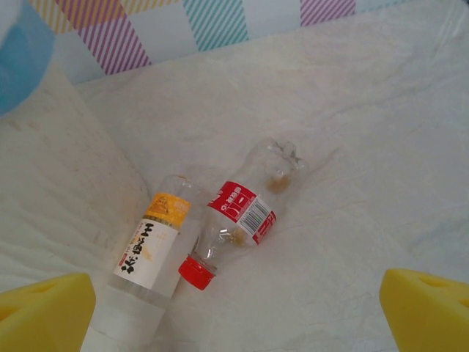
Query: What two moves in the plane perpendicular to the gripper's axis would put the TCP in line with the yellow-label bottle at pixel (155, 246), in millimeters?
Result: 68 mm left and 93 mm down.
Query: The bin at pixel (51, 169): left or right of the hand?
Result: Left.
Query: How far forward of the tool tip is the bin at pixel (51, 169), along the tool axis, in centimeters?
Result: Around 10.0 cm.
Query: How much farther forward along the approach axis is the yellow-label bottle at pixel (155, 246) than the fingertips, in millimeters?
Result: Around 131 mm.
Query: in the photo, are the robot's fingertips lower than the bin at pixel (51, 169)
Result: Yes.
